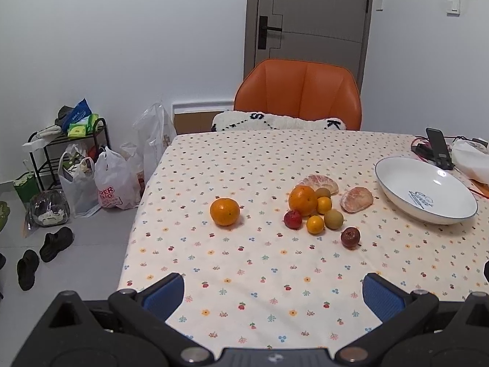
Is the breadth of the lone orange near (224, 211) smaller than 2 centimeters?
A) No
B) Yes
A
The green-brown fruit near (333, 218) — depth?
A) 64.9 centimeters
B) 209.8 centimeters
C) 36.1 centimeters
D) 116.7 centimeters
C
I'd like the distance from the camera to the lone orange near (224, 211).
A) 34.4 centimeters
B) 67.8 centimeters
A
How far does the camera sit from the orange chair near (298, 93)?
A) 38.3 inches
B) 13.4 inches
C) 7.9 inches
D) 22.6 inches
A
